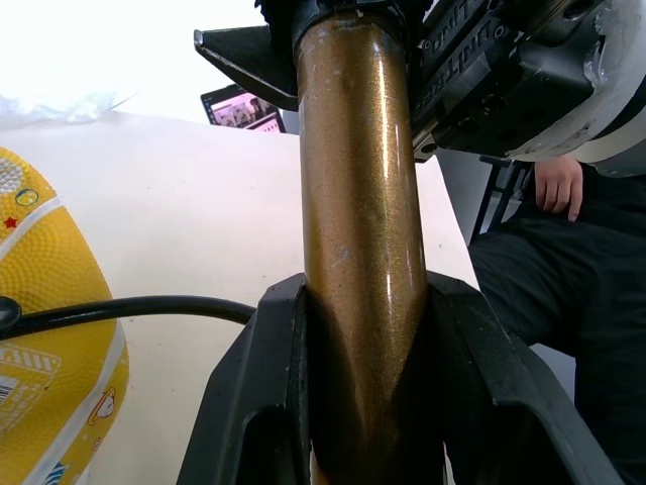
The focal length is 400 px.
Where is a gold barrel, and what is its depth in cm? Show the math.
Position in the image: (361, 229)
Endpoints: (305, 251), (422, 245)
Size in the image = √((422 - 305)² + (251 - 245)²) = 117 px
Real size ≈ 2.5 cm
Depth = focal length · real size / size in the image = 400 · 2.5 / 117 = 8.5 cm
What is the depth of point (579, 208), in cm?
75.8
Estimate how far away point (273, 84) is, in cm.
11.5
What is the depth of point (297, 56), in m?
0.10
